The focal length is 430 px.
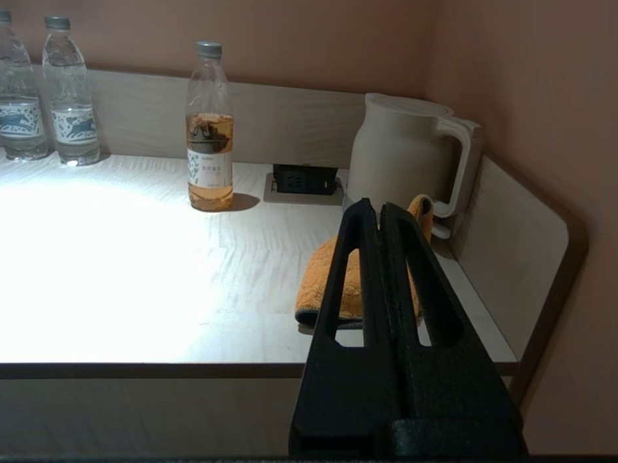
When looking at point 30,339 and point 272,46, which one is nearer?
point 30,339

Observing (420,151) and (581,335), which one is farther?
(420,151)

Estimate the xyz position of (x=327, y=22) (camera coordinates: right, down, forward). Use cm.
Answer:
(3.4, -36.9, 75.0)

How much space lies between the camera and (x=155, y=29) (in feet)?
2.48

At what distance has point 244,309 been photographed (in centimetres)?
45.7

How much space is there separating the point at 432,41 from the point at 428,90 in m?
0.09

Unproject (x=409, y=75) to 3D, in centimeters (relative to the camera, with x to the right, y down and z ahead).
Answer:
(19.1, -29.6, 79.4)

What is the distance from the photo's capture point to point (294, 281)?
506mm

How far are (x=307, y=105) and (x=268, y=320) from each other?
486 millimetres

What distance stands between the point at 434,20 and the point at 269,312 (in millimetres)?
607

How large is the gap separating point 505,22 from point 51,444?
0.67 m

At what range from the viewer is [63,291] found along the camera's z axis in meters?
0.47

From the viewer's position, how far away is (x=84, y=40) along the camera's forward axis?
0.77 metres

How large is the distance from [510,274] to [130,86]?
2.305 ft

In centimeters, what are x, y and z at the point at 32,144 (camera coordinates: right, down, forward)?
(-47.5, -14.9, 77.5)

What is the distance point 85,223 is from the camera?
0.60m

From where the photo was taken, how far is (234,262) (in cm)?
53.6

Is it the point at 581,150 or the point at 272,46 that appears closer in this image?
the point at 581,150

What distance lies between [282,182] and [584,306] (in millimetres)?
510

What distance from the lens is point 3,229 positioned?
569 millimetres

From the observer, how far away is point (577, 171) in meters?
0.36

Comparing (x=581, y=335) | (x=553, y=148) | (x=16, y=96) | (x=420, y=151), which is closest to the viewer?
(x=581, y=335)

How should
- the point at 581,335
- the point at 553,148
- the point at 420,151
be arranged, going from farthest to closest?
the point at 420,151, the point at 553,148, the point at 581,335
